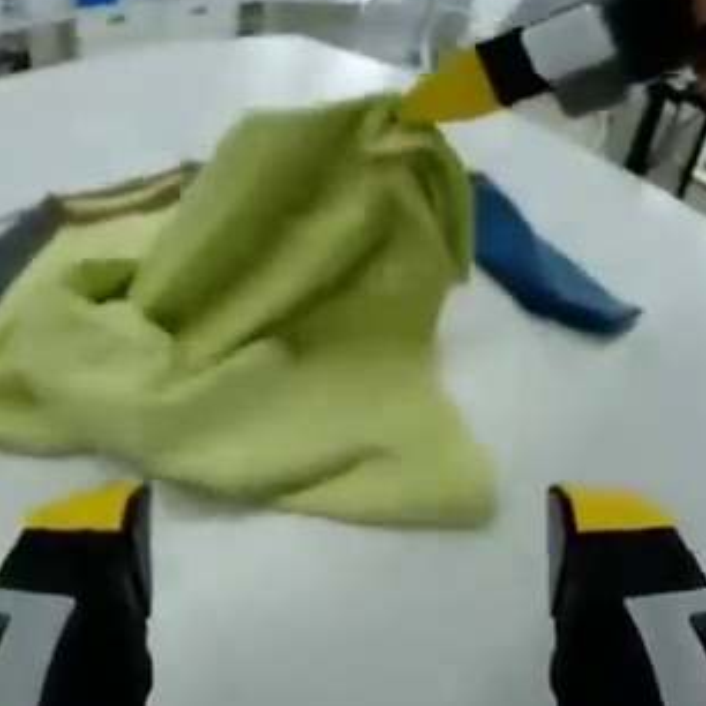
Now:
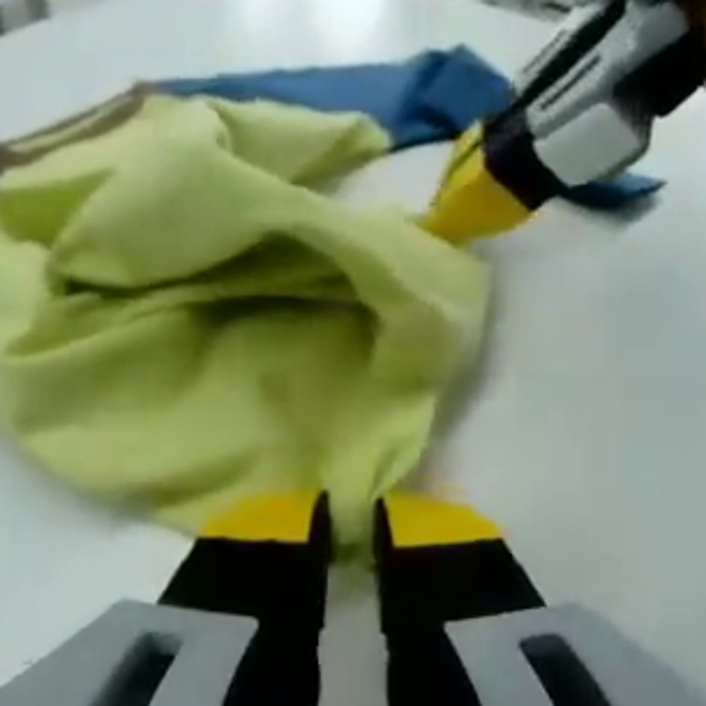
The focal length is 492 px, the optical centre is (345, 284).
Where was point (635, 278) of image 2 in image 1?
[610, 393]
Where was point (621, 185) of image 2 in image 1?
[607, 313]
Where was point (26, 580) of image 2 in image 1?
hidden
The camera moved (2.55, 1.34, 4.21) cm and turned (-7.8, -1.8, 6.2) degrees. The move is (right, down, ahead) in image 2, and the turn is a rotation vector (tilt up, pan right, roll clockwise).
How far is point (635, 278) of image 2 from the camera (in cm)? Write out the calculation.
Same point in image 1: (610, 393)
Lens distortion: too large to triangulate
Depth ≈ 18.5 cm
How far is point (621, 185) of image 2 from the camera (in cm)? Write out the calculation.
Same point in image 1: (607, 313)
Lens distortion: too large to triangulate
Depth ≈ 22.7 cm
